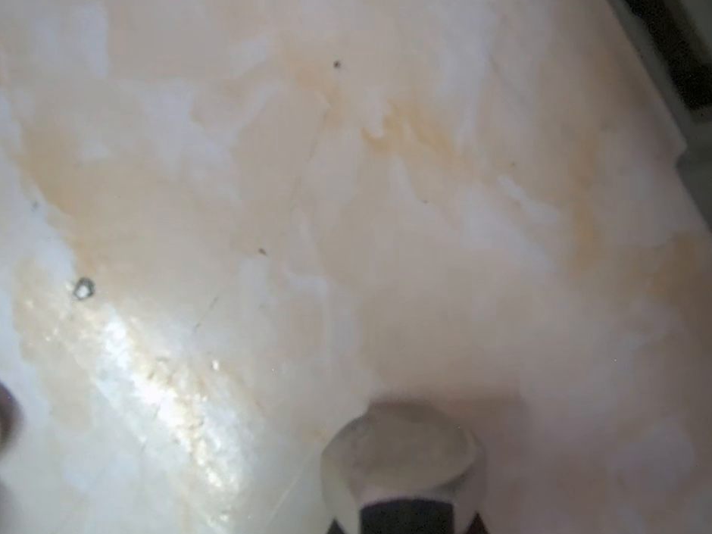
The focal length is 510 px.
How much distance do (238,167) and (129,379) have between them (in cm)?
4.1

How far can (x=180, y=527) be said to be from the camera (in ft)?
0.333

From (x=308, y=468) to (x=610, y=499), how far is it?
5.8cm

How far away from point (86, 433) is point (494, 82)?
0.095 meters

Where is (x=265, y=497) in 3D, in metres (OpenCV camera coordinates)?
(-0.017, 0.040, 0.100)

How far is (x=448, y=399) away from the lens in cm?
9.5

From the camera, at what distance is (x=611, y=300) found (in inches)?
3.58

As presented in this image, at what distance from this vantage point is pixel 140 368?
3.86 inches

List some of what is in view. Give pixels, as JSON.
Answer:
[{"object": "silver screw", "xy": [403, 473]}]

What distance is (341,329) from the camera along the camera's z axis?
9.5 centimetres

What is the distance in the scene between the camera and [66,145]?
94 millimetres

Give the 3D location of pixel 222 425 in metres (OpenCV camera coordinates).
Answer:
(-0.024, 0.027, 0.099)

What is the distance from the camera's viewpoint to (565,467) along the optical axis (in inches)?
3.76

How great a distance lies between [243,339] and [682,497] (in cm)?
8.8

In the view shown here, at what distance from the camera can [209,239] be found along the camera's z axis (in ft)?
0.309
